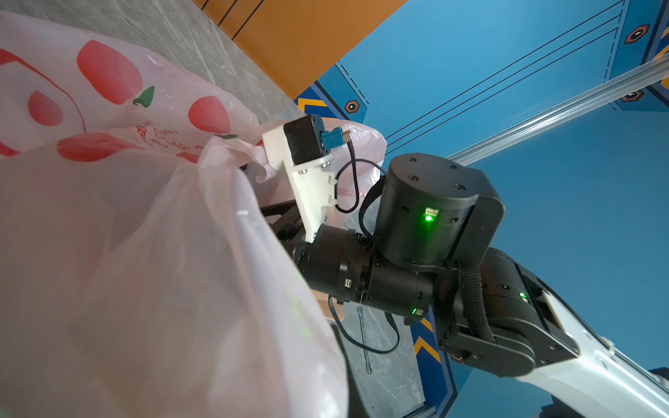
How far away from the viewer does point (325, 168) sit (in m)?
0.20

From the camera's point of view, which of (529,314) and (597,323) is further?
(597,323)

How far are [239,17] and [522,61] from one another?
0.76 metres

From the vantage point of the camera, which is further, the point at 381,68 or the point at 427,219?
the point at 381,68

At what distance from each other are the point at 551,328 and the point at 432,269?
0.294ft

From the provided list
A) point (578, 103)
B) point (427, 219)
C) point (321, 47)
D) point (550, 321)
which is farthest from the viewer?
point (578, 103)

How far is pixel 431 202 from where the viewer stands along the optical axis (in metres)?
0.14

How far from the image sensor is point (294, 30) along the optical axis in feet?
1.81

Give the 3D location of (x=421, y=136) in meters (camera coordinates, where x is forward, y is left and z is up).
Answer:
(0.850, -0.347, 0.234)

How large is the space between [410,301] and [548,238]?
79.0 centimetres

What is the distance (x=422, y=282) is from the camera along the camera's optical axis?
0.18 m

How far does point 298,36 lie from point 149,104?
43.3 cm

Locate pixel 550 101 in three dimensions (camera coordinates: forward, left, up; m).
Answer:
(0.761, -0.730, 0.315)

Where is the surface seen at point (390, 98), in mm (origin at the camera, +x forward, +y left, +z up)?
(723, -199, 307)

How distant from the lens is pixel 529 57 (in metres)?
0.65

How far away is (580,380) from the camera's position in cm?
16.7

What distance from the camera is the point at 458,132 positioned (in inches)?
33.38

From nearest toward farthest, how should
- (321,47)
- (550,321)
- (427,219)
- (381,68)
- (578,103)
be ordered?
(427,219)
(550,321)
(321,47)
(381,68)
(578,103)

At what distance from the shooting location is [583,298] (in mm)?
612

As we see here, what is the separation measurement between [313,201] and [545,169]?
92.9 centimetres

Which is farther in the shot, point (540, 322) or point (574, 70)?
point (574, 70)

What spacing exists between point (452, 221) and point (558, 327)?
11.9 cm

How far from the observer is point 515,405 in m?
0.61
